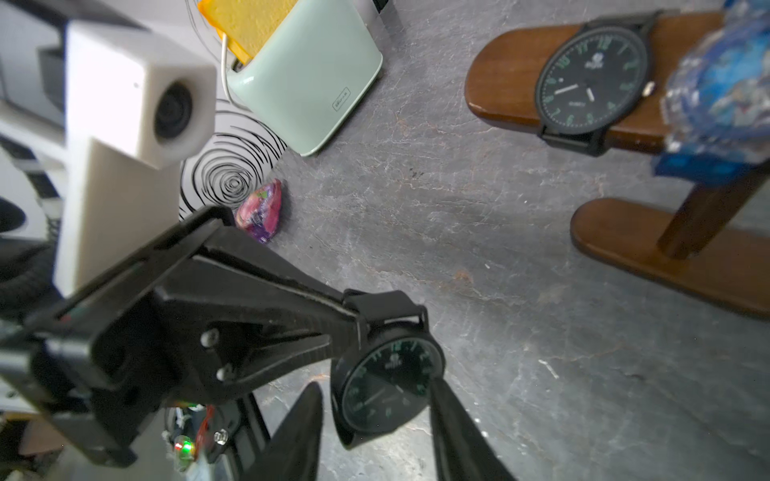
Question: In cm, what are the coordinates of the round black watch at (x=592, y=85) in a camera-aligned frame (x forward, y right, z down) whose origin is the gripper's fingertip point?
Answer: (1.9, 9.1, -11.2)

